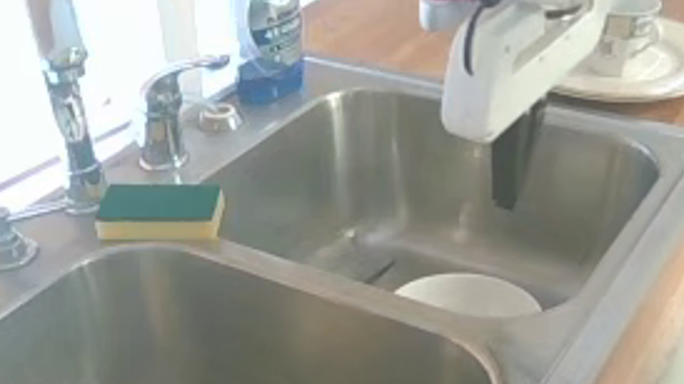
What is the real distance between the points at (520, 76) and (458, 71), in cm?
5.2
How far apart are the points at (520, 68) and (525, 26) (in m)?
0.030
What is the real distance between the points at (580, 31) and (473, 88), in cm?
14.7
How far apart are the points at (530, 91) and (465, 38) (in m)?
0.093
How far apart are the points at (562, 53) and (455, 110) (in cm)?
12.1
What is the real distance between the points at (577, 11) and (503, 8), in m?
0.067
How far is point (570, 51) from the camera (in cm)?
71.4
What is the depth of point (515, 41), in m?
0.620
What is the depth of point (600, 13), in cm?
74.0
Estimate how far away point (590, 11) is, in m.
0.726
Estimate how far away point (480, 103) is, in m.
0.621
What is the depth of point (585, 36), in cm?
73.1
